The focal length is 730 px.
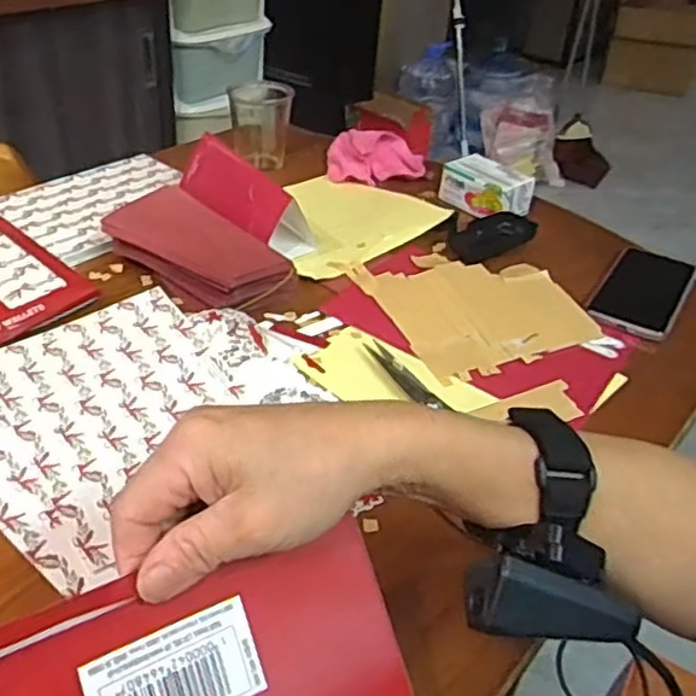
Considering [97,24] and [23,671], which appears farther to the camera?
[97,24]

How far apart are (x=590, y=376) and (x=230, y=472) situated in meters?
0.437

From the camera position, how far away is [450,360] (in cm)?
64.9

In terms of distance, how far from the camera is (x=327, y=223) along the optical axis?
84.0 cm

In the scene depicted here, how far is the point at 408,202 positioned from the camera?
85.8 cm

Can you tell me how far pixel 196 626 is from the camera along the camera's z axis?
1.021 ft

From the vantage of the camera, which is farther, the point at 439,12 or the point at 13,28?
the point at 439,12

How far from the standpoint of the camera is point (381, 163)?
932 mm

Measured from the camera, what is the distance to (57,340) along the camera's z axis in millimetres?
624

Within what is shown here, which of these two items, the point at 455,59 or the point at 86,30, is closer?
the point at 86,30

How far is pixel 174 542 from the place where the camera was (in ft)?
0.981

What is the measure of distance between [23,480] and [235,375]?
182mm

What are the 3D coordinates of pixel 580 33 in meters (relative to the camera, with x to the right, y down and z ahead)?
(0.711, -0.964, 2.229)

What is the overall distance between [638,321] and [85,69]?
4.103 feet

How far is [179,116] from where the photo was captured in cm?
166.2

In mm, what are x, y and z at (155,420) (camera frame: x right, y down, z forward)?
(-150, 56, 563)

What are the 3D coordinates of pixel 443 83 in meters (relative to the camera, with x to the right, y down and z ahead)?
(0.313, -0.869, 2.377)

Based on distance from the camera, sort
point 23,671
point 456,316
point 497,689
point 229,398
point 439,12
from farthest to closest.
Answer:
point 439,12
point 456,316
point 229,398
point 497,689
point 23,671

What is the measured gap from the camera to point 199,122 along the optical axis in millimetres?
1665

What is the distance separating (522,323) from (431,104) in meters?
1.942

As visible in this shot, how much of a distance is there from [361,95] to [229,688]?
2.491 metres

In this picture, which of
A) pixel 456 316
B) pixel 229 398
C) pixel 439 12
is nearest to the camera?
pixel 229 398

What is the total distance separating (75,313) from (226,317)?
139 mm
